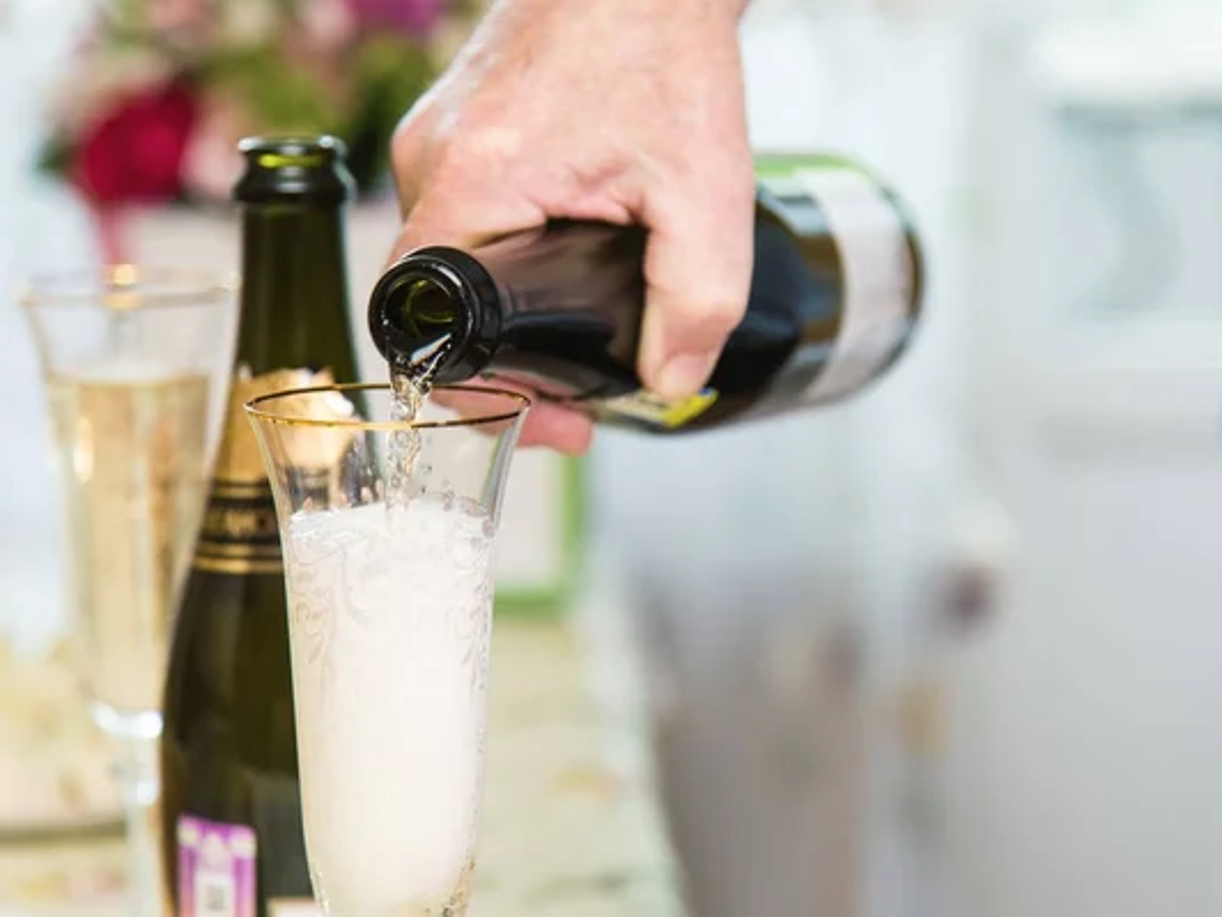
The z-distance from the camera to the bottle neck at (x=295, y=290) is 113 centimetres.
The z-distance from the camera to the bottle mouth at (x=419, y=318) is 97 centimetres.
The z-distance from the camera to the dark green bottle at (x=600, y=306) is 106 centimetres.
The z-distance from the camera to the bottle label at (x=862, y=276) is 121 centimetres.
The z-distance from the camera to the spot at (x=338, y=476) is 91 centimetres.
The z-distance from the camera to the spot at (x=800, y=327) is 118 centimetres.
